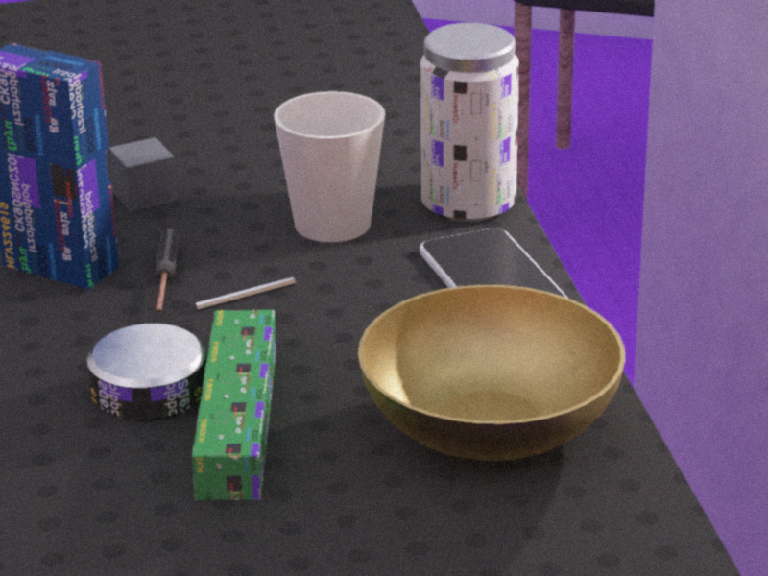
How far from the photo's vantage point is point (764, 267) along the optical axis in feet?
6.761

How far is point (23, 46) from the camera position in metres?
1.589

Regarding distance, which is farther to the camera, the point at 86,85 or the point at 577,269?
the point at 577,269

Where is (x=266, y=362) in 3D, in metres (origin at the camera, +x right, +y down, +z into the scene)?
(-0.083, 0.053, 1.451)

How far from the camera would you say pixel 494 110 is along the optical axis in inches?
65.33

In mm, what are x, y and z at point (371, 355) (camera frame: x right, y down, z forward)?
(-9, 48, 1439)

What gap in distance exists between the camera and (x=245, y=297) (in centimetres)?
160.2

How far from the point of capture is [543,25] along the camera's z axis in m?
4.280

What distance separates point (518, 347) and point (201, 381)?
23.2 centimetres

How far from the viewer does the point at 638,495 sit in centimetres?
136.6

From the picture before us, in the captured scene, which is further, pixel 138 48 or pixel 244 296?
pixel 138 48

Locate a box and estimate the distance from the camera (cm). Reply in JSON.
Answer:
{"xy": [55, 167], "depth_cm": 157.6}

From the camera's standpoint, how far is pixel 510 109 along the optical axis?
1.672 m

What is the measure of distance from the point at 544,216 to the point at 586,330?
2097 mm

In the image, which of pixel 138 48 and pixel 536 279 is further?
pixel 138 48

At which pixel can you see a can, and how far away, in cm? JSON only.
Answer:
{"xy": [147, 372], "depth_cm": 144.4}

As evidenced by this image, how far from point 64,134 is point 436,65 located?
0.307m

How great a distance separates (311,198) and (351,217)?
38mm

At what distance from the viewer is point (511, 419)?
4.730 feet
